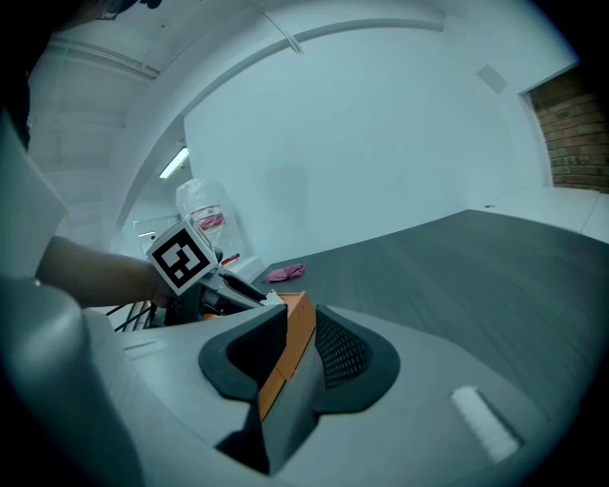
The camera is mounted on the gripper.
The depth at the orange box at (297, 323) is 21.3 cm.
Comparing how far pixel (411, 297) and pixel (413, 182) are from the camera, the nearer is pixel (411, 297).
Pixel (407, 287) is at a depth of 26.9 cm.
By my estimate, pixel (334, 137) is 58.4 cm from the camera.
In the real scene, the orange box at (297, 323) and pixel (407, 287) are separated by 24.7 cm, point to point.
The distance from the camera to pixel (412, 323) is 18.5 cm.
